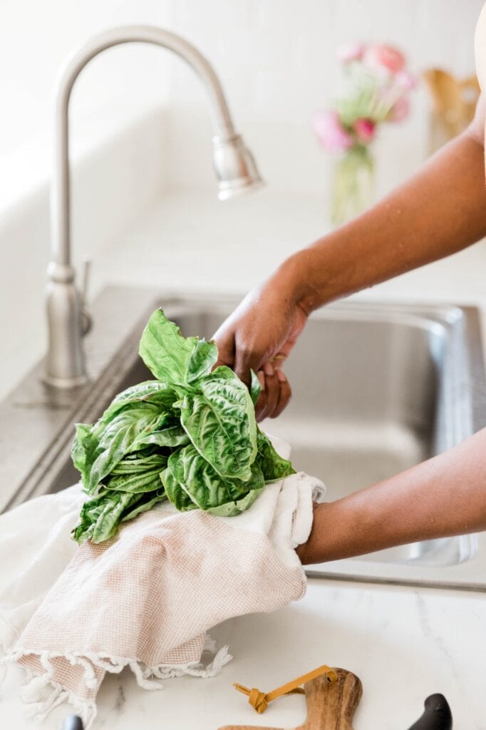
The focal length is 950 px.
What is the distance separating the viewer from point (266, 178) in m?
2.31

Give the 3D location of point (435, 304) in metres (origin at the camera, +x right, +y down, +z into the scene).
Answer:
(0.32, -0.10, 1.57)

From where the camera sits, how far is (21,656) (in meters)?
0.70

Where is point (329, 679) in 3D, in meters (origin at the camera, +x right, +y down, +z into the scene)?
(0.06, 0.23, 0.71)

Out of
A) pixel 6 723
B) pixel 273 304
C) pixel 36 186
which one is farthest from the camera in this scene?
pixel 36 186

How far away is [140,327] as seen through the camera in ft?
4.86

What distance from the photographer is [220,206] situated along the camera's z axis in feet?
7.22

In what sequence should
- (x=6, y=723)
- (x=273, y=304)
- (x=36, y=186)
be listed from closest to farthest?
(x=6, y=723) < (x=273, y=304) < (x=36, y=186)

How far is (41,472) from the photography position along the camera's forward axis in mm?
1029

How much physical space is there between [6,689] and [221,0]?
1.84 m

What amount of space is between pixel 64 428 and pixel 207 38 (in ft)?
4.52

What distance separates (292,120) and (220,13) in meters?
0.29

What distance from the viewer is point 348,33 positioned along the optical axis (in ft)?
7.14

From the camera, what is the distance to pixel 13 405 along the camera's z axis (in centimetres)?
120

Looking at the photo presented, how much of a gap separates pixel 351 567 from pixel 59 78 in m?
0.68

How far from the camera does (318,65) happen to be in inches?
87.0

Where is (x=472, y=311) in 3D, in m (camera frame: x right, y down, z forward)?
(0.37, -0.09, 1.54)

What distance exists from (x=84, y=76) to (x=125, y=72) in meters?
0.10

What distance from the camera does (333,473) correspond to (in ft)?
4.72

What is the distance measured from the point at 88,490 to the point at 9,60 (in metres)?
1.76

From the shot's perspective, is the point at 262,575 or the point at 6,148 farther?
the point at 6,148

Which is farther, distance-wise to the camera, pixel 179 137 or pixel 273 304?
pixel 179 137

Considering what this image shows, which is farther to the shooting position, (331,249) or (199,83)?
(199,83)
